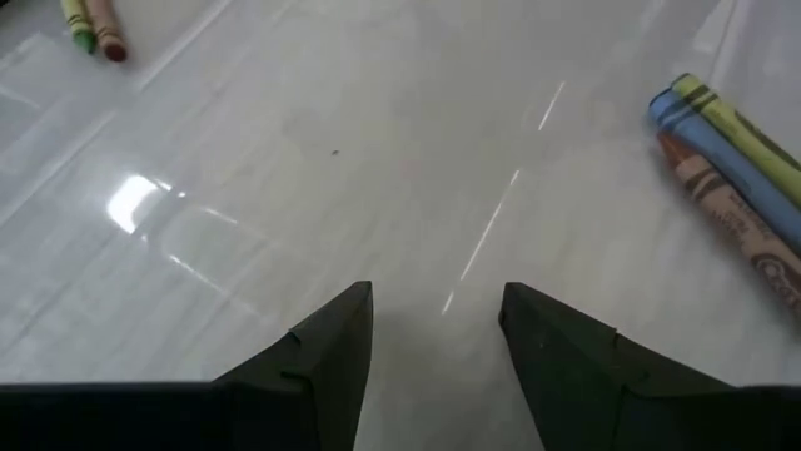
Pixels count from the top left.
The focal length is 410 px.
<question>If the robot picked up the brownish crayon at x=766, y=251 and carried it over to the blue crayon at x=677, y=119, would it move up or down in the image?
[A] up
[B] down</question>
<answer>[A]</answer>
<question>Does the claw lie to the left of the yellow-green crayon at x=766, y=154 here?
[A] No
[B] Yes</question>
<answer>[B]</answer>
<question>Is the brownish crayon at x=766, y=251 positioned left of the gripper?
[A] No
[B] Yes</question>
<answer>[A]</answer>
<question>How must the yellow-green crayon at x=766, y=154 translate in the camera frame (left/right, up/down, forward/back) to arrive where the blue crayon at x=677, y=119 is?</question>
<answer>Left 2.0 centimeters, up 1.2 centimeters, forward 0.9 centimeters.</answer>
